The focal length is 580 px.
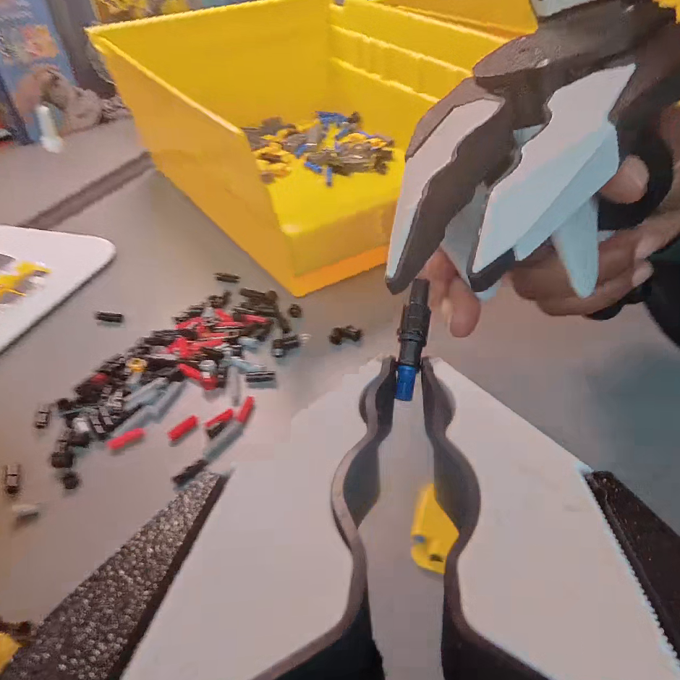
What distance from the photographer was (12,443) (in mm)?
304

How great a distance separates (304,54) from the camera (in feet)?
1.918

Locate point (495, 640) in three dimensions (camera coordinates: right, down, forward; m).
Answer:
(0.019, 0.036, 0.063)

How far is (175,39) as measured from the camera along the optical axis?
1.739 feet

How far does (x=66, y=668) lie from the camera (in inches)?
2.61

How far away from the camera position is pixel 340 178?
0.502m

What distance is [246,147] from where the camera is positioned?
311 mm

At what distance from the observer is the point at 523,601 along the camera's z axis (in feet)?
0.222

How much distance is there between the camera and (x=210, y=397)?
313 millimetres

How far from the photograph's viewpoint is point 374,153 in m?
0.522
